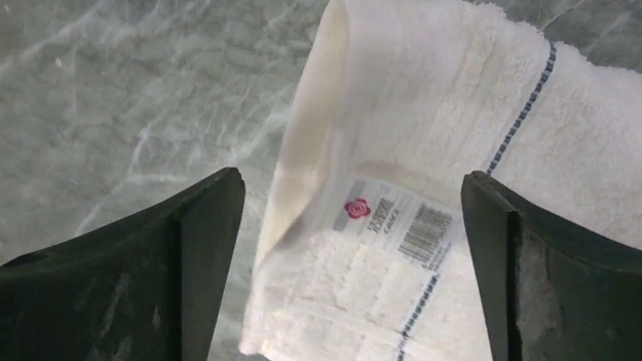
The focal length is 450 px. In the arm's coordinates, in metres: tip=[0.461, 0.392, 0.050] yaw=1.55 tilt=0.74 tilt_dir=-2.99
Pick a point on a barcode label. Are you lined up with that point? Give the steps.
Barcode label: pixel (402, 223)
Where the gripper would land if lowered vertically: (358, 172)
Gap right in the image ≈ 0.015 m
Gap up in the image ≈ -0.019 m
Image right, in the arm's axes = (cos(yaw), sin(yaw)) = (cos(1.55), sin(1.55)) = (0.021, 1.000)
Image up, in the arm's axes = (-sin(yaw), cos(yaw)) = (-1.000, 0.021)
Move = gap right × image right + gap up × image up = 0.015 × (0.021, 1.000) + (-0.019) × (-1.000, 0.021) = (0.019, 0.015) m
New position = tip + move = (0.461, 0.392) + (0.019, 0.015) = (0.480, 0.407) m
Distance to move = √(0.019² + 0.015²) = 0.024 m
Lined up (within 0.02 m)? 0.024 ≥ 0.02, so no
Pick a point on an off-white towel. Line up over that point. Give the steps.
Off-white towel: pixel (641, 154)
Where the gripper would land if lowered vertically: (358, 172)
Gap right in the image ≈ 0.097 m
Gap up in the image ≈ 0.008 m
Image right, in the arm's axes = (cos(yaw), sin(yaw)) = (cos(1.55), sin(1.55)) = (0.021, 1.000)
Image up, in the arm's axes = (-sin(yaw), cos(yaw)) = (-1.000, 0.021)
Move = gap right × image right + gap up × image up = 0.097 × (0.021, 1.000) + 0.008 × (-1.000, 0.021) = (-0.006, 0.097) m
New position = tip + move = (0.461, 0.392) + (-0.006, 0.097) = (0.455, 0.489) m
Distance to move = √((-0.006)² + 0.097²) = 0.097 m
Lined up already (within 0.02 m)? 0.097 ≥ 0.02, so no
